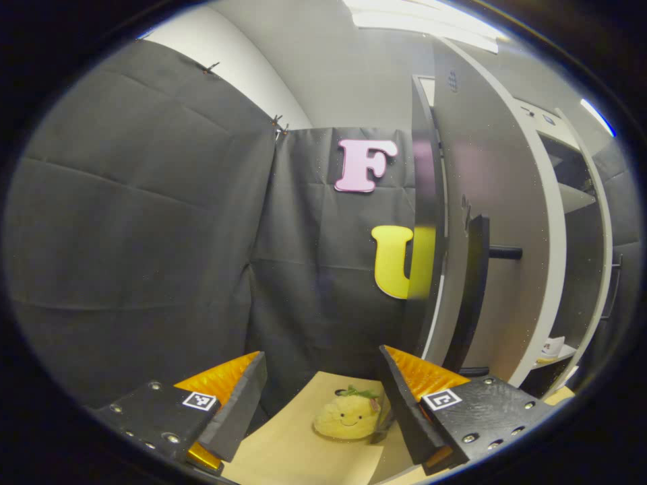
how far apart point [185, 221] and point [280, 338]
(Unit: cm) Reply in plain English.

Around 79.2 centimeters.

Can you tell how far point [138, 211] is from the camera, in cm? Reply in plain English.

It's 50.7 centimeters away.

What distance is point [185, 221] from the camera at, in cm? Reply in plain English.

Estimated at 70.4 centimeters.

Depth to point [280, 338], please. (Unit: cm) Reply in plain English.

Point [280, 338] sits about 100.7 centimeters away.

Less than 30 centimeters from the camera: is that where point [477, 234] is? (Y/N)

Y

